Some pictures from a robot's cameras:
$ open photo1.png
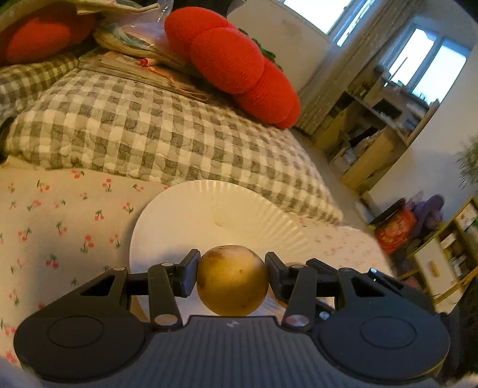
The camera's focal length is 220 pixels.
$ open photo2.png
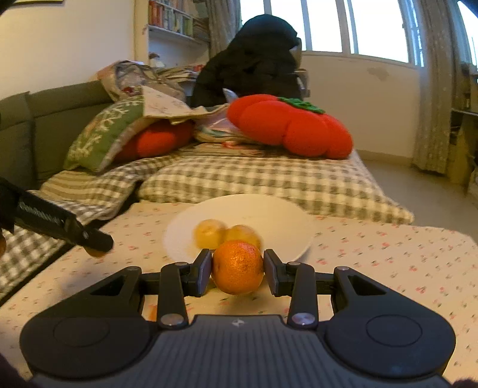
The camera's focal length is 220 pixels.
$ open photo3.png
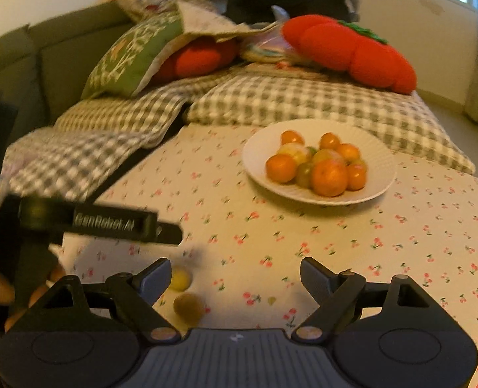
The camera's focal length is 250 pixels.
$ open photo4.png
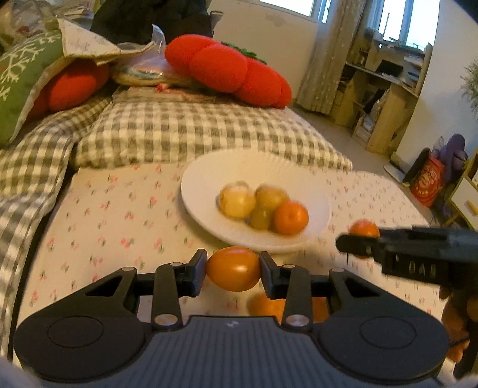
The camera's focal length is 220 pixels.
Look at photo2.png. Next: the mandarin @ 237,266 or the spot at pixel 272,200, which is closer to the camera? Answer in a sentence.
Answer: The mandarin @ 237,266 is the nearer one.
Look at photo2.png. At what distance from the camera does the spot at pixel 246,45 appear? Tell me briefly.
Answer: Looks like 113.9 cm.
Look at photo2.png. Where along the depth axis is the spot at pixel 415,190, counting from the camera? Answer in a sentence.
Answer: It's 132.7 cm away.
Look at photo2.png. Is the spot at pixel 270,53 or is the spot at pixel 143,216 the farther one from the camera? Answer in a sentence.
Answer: The spot at pixel 270,53 is the more distant one.
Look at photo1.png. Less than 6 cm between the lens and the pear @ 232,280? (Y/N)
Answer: N
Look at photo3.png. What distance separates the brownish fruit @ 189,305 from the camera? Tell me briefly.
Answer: About 19.8 cm from the camera.
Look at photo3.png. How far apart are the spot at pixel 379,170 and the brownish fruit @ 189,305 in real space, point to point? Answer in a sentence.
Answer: I'd say 27.9 cm.
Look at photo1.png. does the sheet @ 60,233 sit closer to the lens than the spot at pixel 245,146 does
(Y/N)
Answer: Y
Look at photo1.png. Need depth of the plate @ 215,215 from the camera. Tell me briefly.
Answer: 25.2 cm or so.
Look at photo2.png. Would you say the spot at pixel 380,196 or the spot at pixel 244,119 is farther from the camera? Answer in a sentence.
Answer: The spot at pixel 244,119 lies farther out.
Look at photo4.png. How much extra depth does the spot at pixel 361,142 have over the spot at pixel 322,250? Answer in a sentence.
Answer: The gap is 148.2 cm.
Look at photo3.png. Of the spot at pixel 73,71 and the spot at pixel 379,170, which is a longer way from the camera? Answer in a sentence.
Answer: That's the spot at pixel 73,71.
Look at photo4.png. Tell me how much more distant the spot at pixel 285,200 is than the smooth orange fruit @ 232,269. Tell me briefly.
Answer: Around 14.8 cm, I think.
